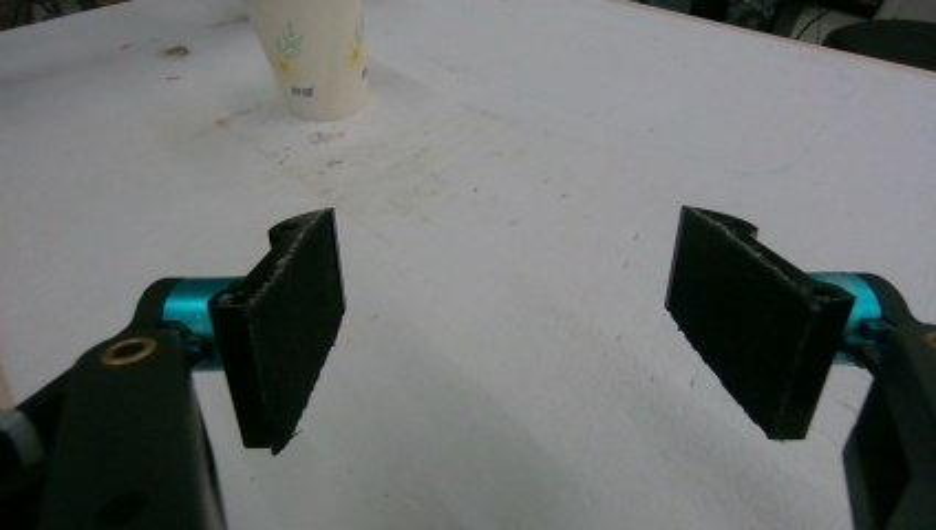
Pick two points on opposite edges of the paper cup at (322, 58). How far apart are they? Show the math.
Physical size ≈ 5.6 cm
Edges: (268, 61), (365, 56)
Size in pixels = √((365 − 268)² + (61 − 56)²) = 97 px
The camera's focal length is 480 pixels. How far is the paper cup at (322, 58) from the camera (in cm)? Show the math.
Distance = focal length × physical size / size in pixels = 480 × 5.6 / 97 = 27.7 cm
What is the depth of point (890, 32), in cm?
93.7
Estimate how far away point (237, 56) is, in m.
0.380
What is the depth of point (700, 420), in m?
0.157
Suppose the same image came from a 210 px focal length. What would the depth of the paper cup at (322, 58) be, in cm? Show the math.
Distance = focal length × physical size / size in pixels = 210 × 5.6 / 97 = 12.1 cm
